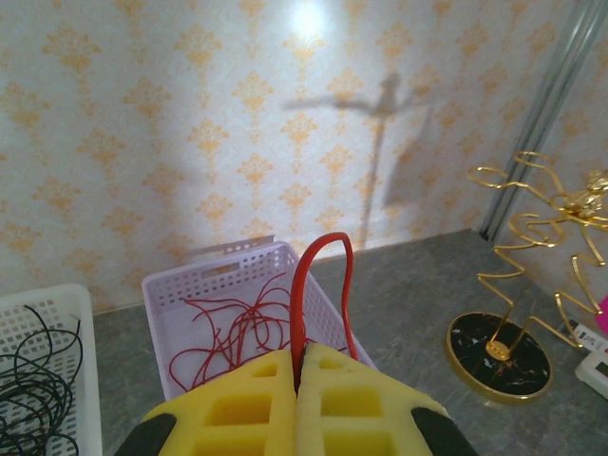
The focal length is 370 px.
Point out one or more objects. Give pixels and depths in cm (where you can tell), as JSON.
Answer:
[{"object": "lilac basket", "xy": [152, 285], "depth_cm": 59.1}, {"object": "red cable", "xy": [298, 294]}]

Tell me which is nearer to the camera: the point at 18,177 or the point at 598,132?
the point at 18,177

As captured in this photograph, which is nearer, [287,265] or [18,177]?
[18,177]

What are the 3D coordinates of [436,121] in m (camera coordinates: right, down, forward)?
(0.245, -0.193, 0.666)

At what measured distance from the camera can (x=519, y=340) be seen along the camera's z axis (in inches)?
21.58

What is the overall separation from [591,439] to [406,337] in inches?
10.61

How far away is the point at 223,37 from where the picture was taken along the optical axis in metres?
0.473

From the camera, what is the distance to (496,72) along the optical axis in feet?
2.113

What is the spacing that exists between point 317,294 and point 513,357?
1.053 feet

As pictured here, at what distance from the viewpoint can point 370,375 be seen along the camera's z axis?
0.244 ft

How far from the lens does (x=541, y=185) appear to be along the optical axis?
29.84 inches

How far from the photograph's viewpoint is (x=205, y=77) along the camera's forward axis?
49.6 cm

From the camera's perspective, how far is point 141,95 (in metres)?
0.482

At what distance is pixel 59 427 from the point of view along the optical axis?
0.475 meters

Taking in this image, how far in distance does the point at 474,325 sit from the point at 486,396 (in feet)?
0.389

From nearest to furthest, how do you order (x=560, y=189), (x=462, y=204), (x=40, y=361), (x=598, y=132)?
(x=560, y=189)
(x=40, y=361)
(x=598, y=132)
(x=462, y=204)

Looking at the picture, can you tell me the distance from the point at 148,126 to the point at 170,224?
167mm

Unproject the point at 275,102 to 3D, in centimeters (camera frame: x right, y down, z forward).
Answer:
(-3.4, -18.6, 54.8)
